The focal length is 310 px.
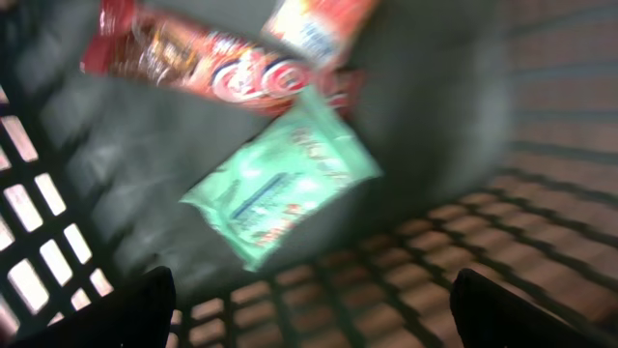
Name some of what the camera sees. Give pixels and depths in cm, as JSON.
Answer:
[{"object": "mint-green packet", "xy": [280, 179], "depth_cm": 22.4}, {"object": "orange-white packet", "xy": [319, 24], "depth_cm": 22.0}, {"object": "red snack packet", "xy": [193, 58], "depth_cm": 20.5}]

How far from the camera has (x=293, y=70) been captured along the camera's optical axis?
0.723ft

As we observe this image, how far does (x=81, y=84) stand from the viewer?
0.203 metres

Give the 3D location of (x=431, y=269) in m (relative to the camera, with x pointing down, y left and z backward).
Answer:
(0.069, -0.087, -0.226)

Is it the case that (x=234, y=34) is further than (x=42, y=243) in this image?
Yes

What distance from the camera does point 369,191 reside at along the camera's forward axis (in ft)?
0.899

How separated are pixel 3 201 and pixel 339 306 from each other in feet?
0.658

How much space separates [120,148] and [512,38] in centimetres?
32.2

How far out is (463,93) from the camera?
281 millimetres

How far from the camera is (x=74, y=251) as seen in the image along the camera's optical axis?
0.197 meters

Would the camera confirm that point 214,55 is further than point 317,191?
No

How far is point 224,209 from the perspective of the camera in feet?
0.728

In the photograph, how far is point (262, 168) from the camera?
22.2 cm

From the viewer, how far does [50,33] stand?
0.192 metres

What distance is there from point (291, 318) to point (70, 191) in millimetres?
171

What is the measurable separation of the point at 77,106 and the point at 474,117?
1.040 feet

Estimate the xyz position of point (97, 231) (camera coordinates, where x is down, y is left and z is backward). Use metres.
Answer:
(0.041, 0.152, -0.220)

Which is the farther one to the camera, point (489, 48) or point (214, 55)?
point (489, 48)
